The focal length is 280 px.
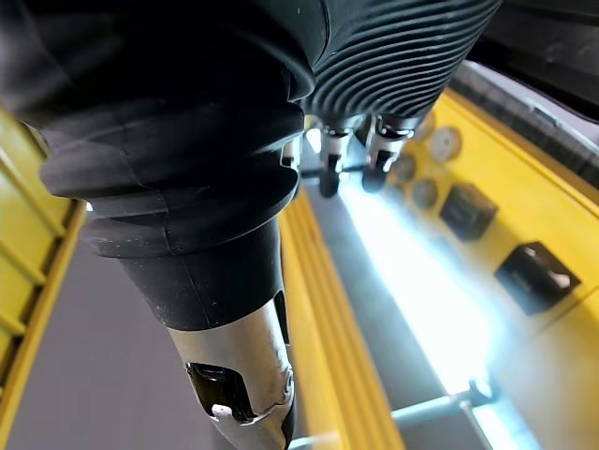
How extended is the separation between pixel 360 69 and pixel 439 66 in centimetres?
2.8

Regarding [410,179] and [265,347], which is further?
[410,179]

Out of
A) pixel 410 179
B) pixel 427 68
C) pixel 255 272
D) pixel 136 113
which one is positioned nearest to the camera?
pixel 136 113

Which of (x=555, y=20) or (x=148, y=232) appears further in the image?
(x=555, y=20)

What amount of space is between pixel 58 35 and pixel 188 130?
2.0 centimetres

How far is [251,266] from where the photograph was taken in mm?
71

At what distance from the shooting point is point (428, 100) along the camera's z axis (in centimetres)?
12.3

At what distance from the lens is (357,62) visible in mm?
95

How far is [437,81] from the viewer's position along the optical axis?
10.8 cm

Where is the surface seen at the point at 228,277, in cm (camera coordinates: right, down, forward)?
(-1.6, 1.0, 7.0)

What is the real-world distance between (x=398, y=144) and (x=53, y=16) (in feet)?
0.526

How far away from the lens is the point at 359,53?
0.090 m

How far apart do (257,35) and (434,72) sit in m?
0.081

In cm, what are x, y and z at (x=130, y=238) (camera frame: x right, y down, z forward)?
(-3.5, 0.1, 6.2)

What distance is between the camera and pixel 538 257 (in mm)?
558

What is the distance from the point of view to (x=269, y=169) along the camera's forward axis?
6.5cm

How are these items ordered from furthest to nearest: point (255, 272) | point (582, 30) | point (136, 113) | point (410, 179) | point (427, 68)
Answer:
1. point (410, 179)
2. point (582, 30)
3. point (427, 68)
4. point (255, 272)
5. point (136, 113)

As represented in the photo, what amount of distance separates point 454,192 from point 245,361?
0.796 m

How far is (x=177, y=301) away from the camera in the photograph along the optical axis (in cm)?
7.1

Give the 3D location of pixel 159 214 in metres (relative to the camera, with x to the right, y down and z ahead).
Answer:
(-0.028, -0.004, 0.060)

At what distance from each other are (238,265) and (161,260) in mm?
18

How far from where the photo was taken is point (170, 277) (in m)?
0.068
